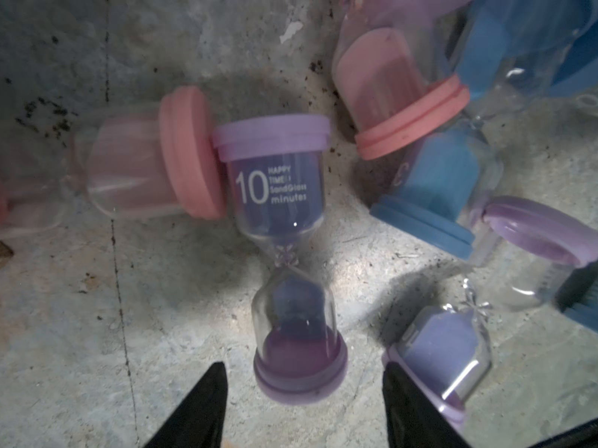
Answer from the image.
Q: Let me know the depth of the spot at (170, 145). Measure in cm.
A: 7.9 cm
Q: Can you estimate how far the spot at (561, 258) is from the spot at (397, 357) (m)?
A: 0.087 m
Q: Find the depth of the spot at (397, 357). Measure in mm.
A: 131 mm
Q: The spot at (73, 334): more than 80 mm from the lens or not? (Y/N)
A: Y
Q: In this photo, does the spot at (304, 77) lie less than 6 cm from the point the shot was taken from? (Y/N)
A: N
